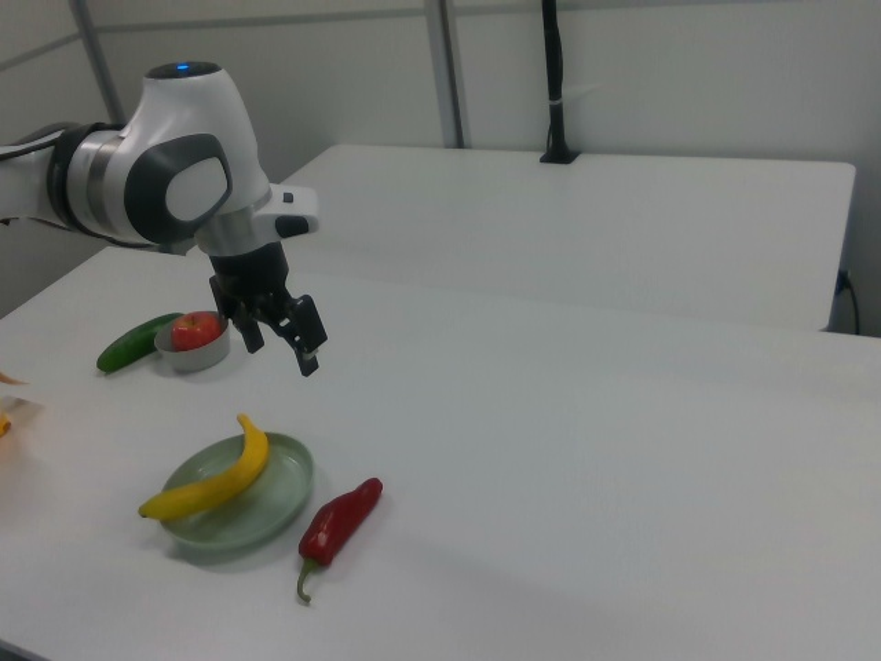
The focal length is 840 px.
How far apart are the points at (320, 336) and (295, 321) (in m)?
0.038
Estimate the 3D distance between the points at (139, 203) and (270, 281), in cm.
19.4
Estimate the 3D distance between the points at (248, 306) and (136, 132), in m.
0.248
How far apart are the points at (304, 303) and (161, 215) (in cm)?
20.1
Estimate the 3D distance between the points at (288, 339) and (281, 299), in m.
0.047
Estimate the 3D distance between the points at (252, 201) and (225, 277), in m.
0.094
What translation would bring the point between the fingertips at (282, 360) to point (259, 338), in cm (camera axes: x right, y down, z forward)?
-3.2, -2.5, 2.1
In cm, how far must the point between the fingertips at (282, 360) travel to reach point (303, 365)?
5.3
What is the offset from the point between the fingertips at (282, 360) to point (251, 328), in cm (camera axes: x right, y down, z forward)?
-3.8, -3.7, 0.7
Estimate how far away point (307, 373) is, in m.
0.936
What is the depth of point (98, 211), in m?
0.723
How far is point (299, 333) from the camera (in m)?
0.886
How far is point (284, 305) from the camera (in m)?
0.887
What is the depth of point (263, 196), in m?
0.826
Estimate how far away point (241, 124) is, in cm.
78.3
